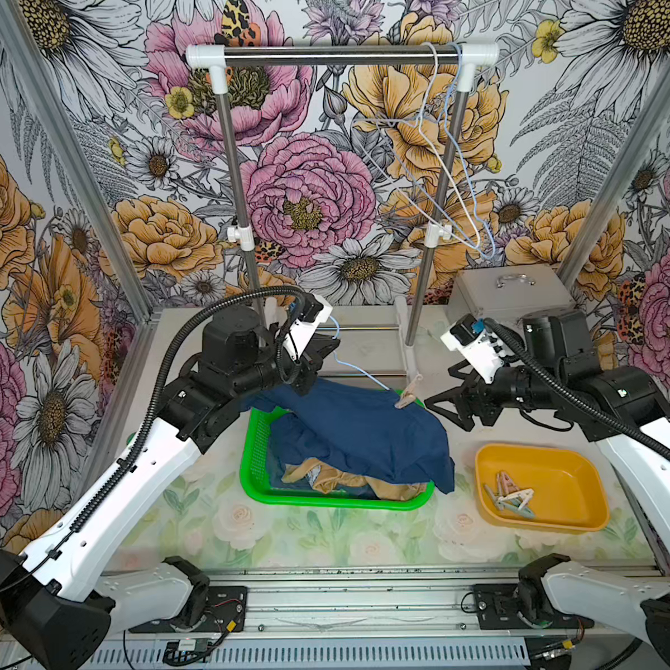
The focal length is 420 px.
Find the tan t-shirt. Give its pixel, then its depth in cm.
(323, 479), 80.4 cm
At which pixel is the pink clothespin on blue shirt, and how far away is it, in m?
(507, 484), 0.887 m
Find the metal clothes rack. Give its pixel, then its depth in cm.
(217, 56), 59.0 cm
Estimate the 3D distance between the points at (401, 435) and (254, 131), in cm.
69.0
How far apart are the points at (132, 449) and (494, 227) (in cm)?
97.5
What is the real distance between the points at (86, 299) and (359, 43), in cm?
79.5
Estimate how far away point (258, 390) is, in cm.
57.4
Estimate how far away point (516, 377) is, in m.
0.558
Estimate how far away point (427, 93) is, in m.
0.854
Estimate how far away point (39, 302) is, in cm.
82.7
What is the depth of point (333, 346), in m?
0.659
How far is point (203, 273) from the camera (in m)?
1.183
